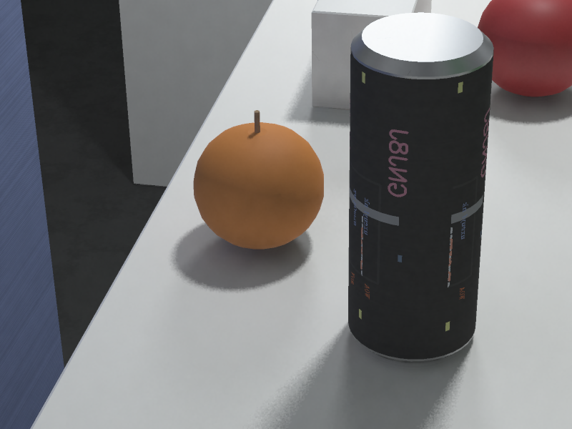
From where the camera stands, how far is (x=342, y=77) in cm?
76.3

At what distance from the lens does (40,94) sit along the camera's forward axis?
8.169 feet

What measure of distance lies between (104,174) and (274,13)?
137.8 centimetres

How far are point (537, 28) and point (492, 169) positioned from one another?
0.09 metres

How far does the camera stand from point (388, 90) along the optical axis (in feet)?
1.68

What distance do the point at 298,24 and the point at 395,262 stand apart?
13.91 inches

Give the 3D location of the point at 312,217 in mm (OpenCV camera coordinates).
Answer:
(12, 1, 638)

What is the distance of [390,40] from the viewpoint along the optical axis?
52.4cm

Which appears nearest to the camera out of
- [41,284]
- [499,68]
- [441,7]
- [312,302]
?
[312,302]

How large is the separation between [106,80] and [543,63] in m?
1.85

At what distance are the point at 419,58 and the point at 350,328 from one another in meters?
0.13

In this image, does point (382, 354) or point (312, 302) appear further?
point (312, 302)

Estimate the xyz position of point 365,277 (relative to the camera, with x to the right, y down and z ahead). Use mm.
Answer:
(32, 25, 562)

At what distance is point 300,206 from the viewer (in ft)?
2.06

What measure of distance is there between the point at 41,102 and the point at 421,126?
2007mm

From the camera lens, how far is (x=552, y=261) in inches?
25.20

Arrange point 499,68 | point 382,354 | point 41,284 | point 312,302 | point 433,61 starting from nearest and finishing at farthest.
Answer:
point 433,61, point 382,354, point 312,302, point 499,68, point 41,284

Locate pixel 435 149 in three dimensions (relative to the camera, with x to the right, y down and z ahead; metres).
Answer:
(0.055, -0.024, 0.521)

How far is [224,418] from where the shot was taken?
548mm

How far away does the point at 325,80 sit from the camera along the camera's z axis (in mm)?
766

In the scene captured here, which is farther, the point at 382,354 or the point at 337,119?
the point at 337,119

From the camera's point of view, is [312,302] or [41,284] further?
[41,284]

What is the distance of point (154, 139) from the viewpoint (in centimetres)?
215.6
